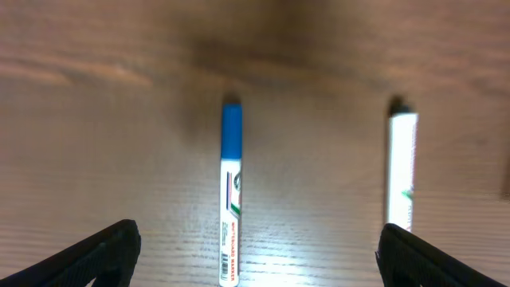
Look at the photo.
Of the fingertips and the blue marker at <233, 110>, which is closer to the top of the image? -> The blue marker at <233, 110> is closer to the top edge than the fingertips.
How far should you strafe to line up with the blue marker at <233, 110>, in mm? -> About 16 mm left.
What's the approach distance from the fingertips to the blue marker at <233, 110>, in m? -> I'd say 0.105 m.
